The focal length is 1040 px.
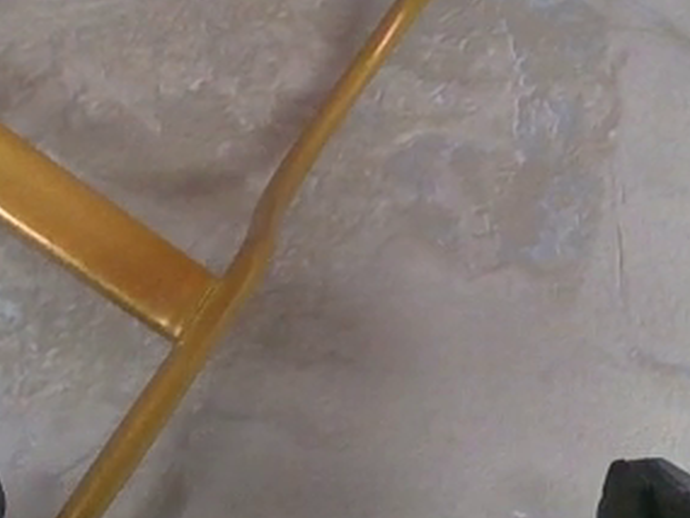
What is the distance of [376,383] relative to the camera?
0.21 metres

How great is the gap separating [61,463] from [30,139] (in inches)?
2.43

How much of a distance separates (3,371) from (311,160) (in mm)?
73

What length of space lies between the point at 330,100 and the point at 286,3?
23 mm

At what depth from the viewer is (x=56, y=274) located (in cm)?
19.6

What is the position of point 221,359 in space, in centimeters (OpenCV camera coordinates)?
(-2.3, 1.9, 20.0)

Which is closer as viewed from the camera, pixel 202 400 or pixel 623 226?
pixel 202 400

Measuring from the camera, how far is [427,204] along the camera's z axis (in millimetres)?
220

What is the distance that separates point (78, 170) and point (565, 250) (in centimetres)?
10.3

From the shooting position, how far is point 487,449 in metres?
0.21

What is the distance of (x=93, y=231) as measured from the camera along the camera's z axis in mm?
194

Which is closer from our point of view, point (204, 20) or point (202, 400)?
point (202, 400)

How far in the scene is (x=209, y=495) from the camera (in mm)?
193

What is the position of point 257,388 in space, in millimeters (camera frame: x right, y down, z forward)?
(-17, 25, 200)

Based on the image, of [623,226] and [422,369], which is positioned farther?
[623,226]

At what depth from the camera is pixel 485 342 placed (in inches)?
8.47

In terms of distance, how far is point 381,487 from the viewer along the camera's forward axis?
20.2 cm

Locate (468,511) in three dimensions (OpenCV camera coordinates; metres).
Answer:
(0.025, 0.051, 0.205)

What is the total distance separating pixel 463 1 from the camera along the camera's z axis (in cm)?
23.5

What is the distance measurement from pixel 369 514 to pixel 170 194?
7.3cm

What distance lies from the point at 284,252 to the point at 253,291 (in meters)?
0.01
